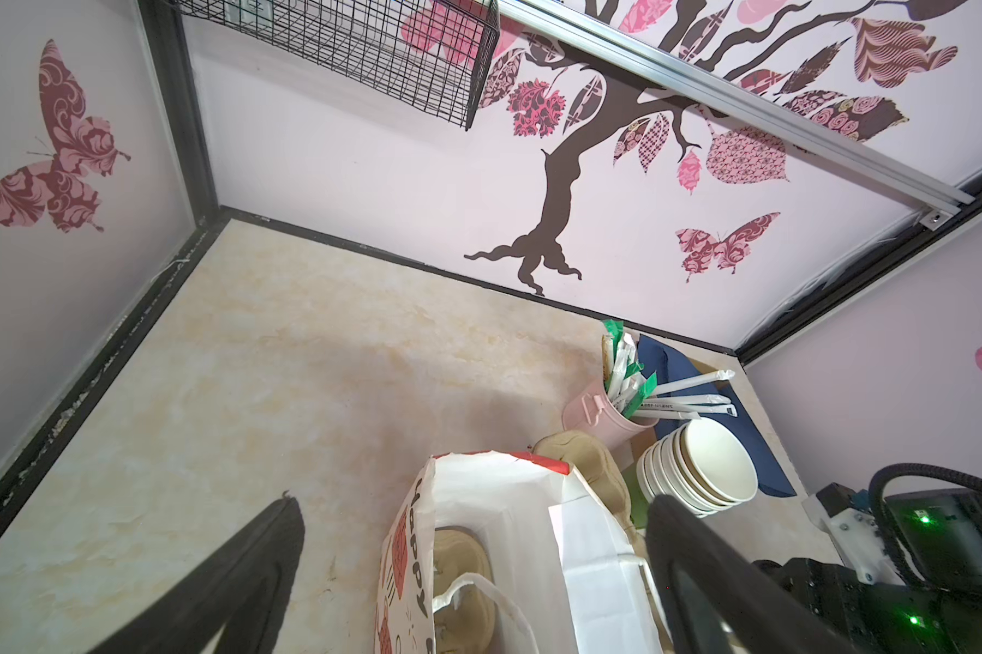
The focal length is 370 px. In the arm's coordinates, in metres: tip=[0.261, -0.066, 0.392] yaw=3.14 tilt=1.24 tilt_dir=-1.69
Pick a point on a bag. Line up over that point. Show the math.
Bag: pixel (568, 575)
Going straight down, the gripper lands at: (349, 636)
Gap right in the image ≈ 0.124 m
Gap up in the image ≈ 0.019 m
Image right, in the arm's axes = (cos(yaw), sin(yaw)) = (cos(3.14), sin(3.14)) = (-1.000, 0.002)
Image up, in the arm's axes = (-sin(yaw), cos(yaw)) = (-0.002, -1.000)
Move = gap right · image right + gap up · image up = 0.124 · (-1.000, 0.002) + 0.019 · (-0.002, -1.000) = (-0.124, -0.019) m
Target = tip + move = (0.261, -0.066) + (-0.124, -0.019) = (0.137, -0.085) m
Distance to move = √((-0.124)² + (-0.019)²) = 0.125 m
Already lined up (within 0.02 m)? 0.125 ≥ 0.02, so no
